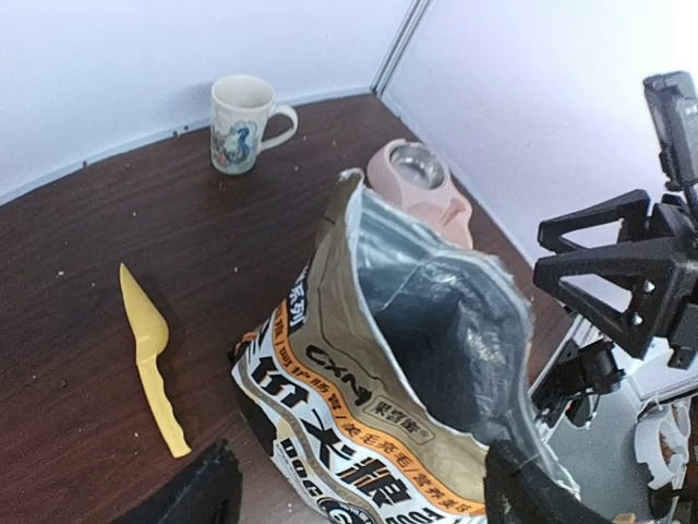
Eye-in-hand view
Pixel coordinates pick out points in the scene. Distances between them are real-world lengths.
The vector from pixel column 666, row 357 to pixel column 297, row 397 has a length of 80.2 cm.
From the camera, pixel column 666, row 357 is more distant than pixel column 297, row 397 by 37.2 cm.
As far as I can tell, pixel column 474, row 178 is 79.2 cm from the camera.
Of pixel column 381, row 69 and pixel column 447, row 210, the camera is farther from pixel column 381, row 69.
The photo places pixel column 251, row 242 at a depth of 51.0 cm.
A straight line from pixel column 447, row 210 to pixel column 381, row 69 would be 44.5 cm long.
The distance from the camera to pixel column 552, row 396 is 55.2 cm.
